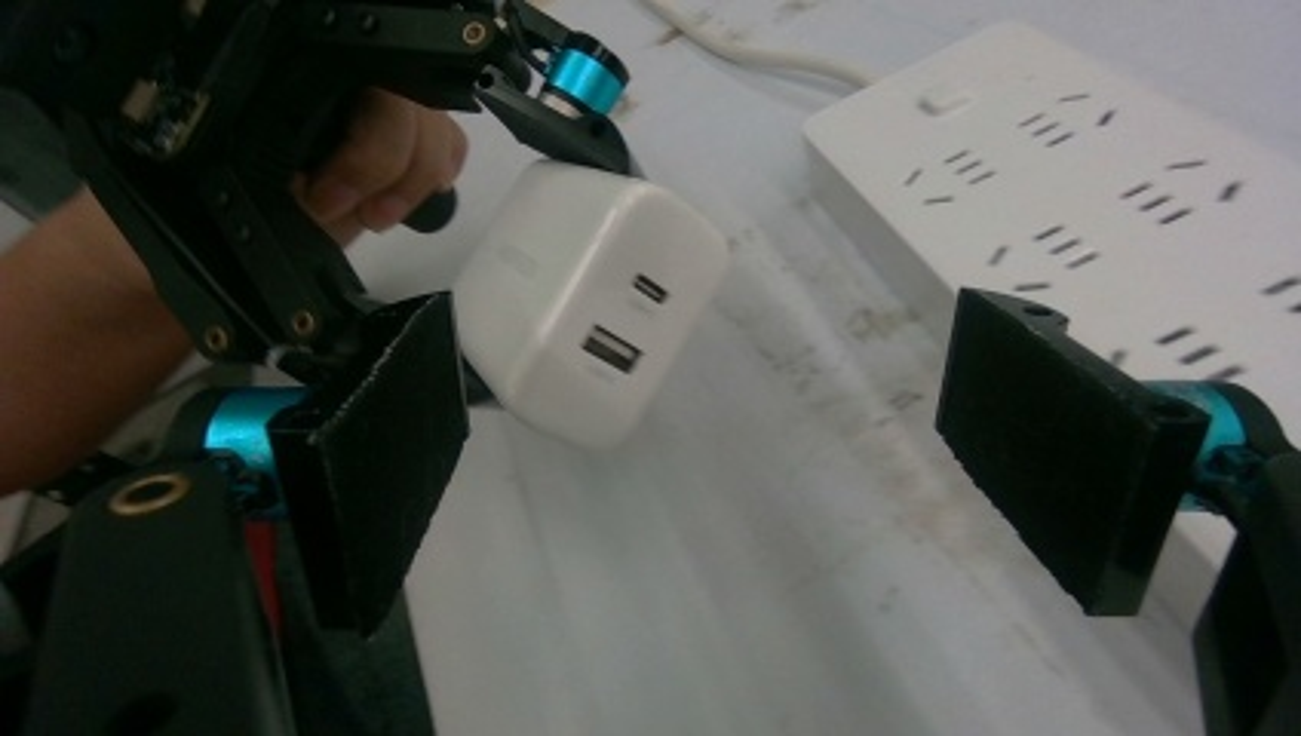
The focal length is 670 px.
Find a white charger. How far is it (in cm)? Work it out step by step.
Position in the image: (590, 280)
Edges: (513, 410), (645, 182)
Size in pixels = sqrt((645 - 513)**2 + (410 - 182)**2) = 263 px
Physical size ~ 4.8 cm
Depth = focal length * physical size / size in pixels = 670 * 4.8 / 263 = 12.2 cm
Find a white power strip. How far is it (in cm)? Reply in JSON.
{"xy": [1017, 176], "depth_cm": 19.2}
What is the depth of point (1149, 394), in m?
0.077
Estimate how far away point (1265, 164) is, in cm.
16.5
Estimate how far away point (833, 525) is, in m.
0.180
